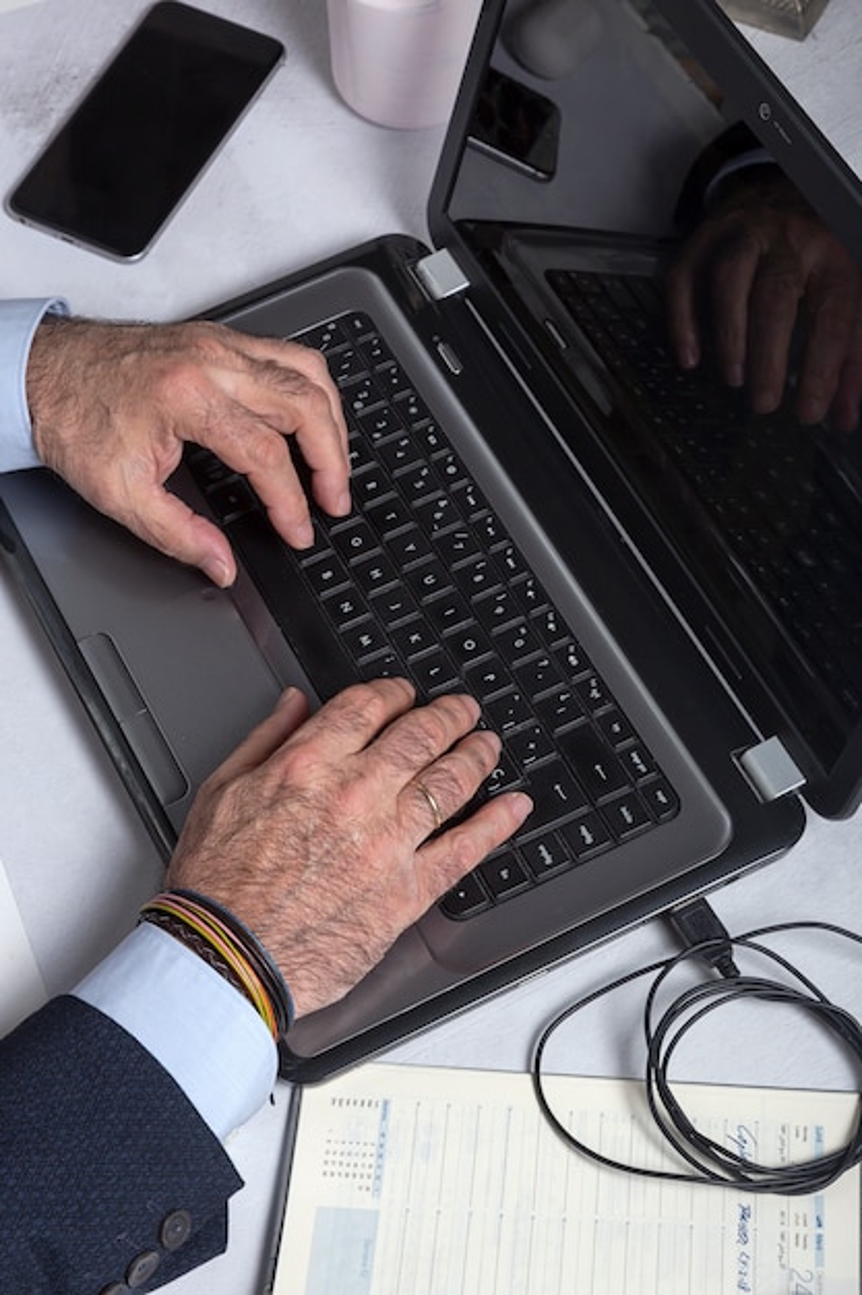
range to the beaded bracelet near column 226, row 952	105.0 centimetres
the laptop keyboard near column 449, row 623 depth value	114.2 centimetres
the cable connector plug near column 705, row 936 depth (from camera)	108.8 centimetres
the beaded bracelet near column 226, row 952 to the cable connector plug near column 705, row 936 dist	21.7 centimetres
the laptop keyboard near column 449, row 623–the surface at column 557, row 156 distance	22.7 centimetres
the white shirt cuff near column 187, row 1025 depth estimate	103.3 centimetres
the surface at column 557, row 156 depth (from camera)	114.0 centimetres
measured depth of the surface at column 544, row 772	109.9 centimetres
